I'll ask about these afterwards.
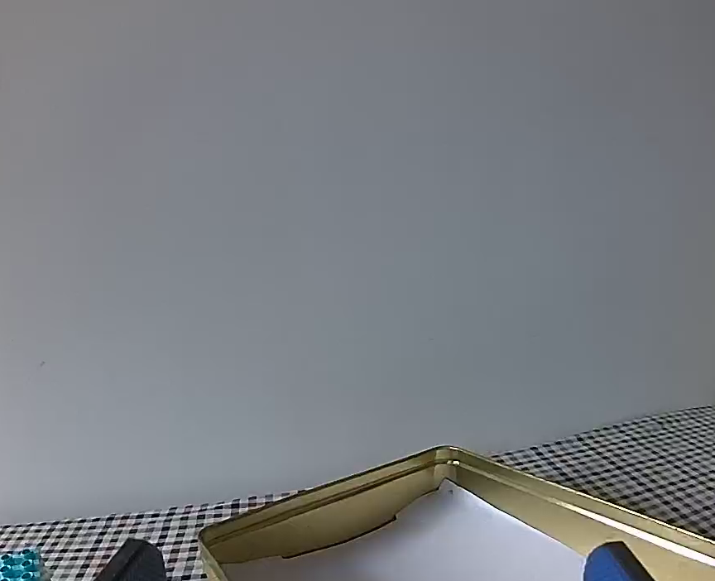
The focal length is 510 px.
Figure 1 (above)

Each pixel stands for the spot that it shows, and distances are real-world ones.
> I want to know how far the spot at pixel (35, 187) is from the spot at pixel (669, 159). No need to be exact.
Approx. 642 mm.
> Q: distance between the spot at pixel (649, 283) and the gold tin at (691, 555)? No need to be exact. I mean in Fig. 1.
Approx. 367 mm.
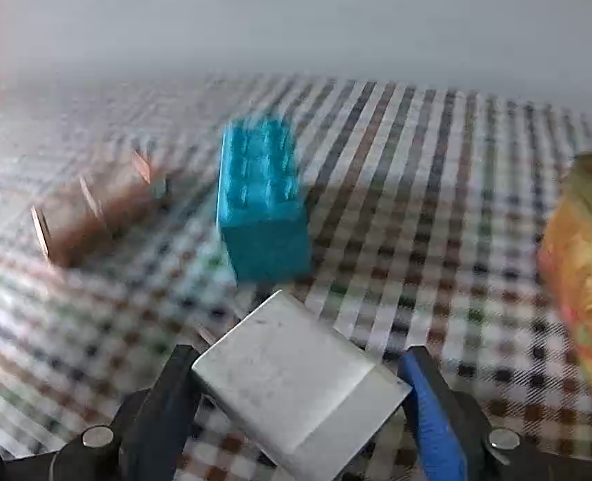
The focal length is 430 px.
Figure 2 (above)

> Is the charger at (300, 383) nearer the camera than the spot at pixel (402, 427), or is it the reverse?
The charger at (300, 383).
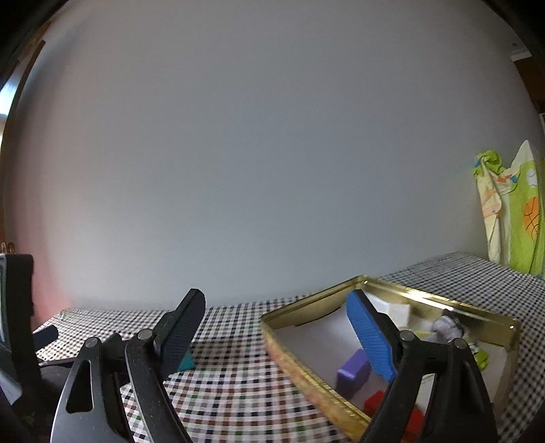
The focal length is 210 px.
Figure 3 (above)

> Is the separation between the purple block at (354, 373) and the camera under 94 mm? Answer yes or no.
No.
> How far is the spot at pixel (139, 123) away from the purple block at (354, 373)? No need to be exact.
Approx. 556 mm.
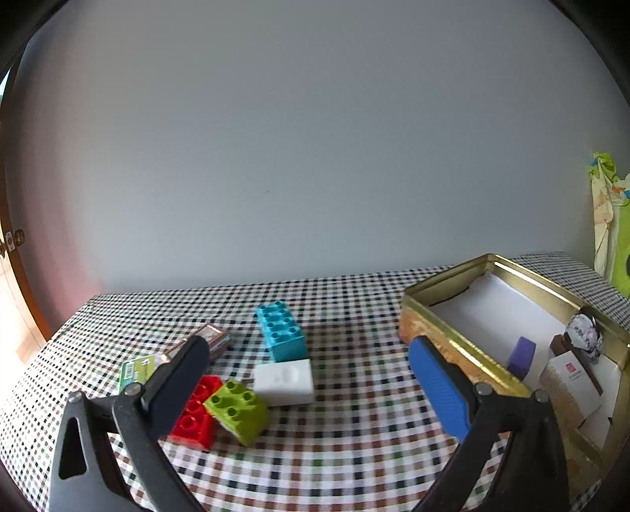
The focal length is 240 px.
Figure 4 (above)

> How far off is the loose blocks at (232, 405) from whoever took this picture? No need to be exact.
Approx. 137 mm.
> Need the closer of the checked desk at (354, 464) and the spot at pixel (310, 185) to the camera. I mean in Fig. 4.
The checked desk at (354, 464).
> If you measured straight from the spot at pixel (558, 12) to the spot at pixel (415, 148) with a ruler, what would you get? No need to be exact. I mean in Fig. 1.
Approx. 240 mm.
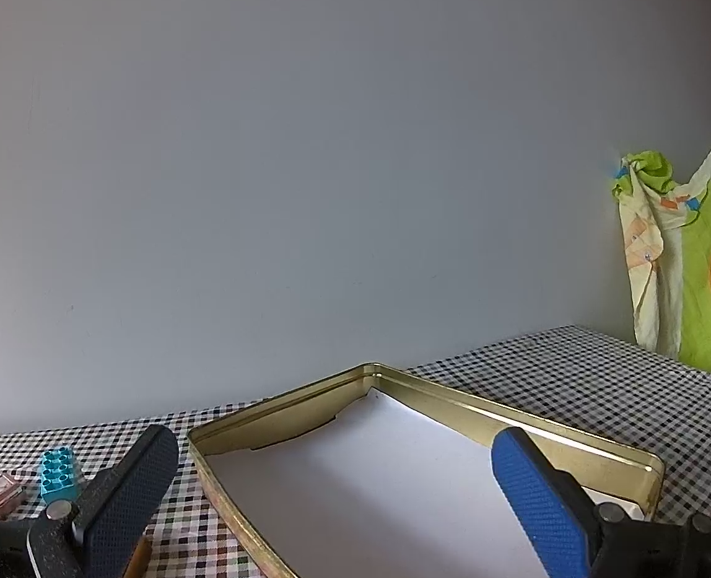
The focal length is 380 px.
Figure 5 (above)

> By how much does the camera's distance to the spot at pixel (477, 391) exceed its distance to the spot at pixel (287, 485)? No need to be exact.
Approx. 148 mm.
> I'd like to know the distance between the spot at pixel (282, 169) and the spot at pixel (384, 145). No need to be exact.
Approx. 128 mm.
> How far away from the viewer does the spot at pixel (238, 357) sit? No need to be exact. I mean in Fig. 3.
Approx. 277 mm.
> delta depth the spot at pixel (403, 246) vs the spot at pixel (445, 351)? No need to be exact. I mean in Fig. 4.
Approx. 206 mm.
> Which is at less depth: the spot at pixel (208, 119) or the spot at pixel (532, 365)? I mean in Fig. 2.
The spot at pixel (532, 365).
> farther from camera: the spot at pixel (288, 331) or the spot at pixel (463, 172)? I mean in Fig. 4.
The spot at pixel (463, 172).
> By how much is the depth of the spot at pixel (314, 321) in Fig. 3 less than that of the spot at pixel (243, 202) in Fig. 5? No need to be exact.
78 mm.
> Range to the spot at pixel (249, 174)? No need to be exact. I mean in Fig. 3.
Approx. 387 mm.
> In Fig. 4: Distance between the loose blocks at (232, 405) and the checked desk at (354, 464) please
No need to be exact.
Approx. 94 mm.
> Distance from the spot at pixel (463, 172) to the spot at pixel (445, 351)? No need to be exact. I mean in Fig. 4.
Approx. 310 mm.
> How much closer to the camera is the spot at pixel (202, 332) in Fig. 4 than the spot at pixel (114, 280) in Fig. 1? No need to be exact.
147 mm.
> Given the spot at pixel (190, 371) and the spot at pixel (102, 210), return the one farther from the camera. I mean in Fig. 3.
The spot at pixel (102, 210).
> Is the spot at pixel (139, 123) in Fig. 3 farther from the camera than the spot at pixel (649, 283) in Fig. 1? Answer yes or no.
No.
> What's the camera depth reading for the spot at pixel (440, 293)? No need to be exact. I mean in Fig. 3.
Approx. 330 mm.
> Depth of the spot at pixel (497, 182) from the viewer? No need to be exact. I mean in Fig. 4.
Approx. 321 mm.
